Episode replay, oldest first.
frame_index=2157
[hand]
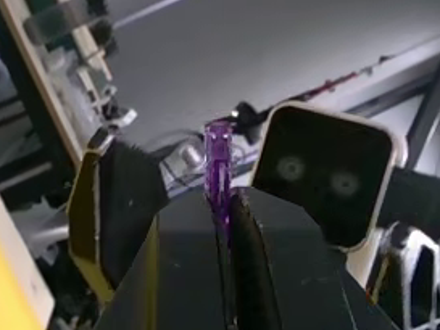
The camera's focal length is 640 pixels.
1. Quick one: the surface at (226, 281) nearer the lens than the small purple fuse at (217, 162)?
Yes.
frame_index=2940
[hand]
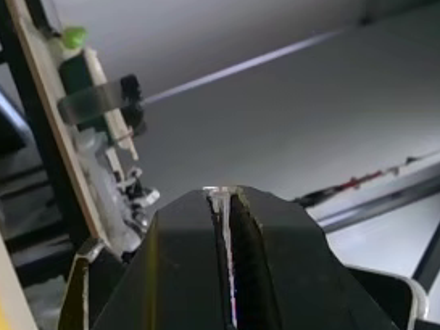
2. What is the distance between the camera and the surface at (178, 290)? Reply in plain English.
0.068m from the camera.
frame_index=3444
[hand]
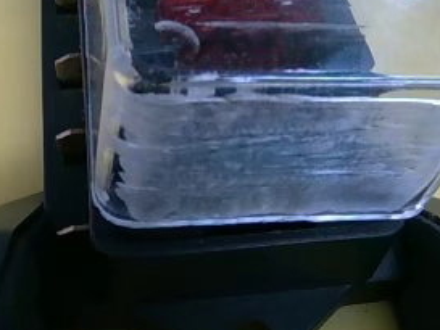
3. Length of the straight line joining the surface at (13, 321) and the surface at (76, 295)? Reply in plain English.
I'd say 0.013m.
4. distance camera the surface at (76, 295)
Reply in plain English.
About 0.080m from the camera.
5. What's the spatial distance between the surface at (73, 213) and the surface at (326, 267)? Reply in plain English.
Best guess: 0.033m.
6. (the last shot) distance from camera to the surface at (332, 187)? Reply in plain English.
About 0.073m.
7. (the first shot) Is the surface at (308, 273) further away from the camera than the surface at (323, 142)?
No.
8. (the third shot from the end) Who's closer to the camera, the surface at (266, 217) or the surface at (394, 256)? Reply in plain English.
The surface at (266, 217) is in front.
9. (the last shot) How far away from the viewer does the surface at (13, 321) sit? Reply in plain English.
Somewhere near 0.067m.
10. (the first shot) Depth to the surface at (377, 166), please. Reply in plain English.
I'd say 0.210m.
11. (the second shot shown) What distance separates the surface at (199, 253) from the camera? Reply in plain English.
0.074m, roughly.
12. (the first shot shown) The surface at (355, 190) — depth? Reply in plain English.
0.210m.
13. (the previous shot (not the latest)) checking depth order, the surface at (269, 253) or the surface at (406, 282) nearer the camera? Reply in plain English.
the surface at (269, 253)
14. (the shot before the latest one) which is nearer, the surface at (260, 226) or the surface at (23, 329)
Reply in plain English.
The surface at (260, 226) sits closer.
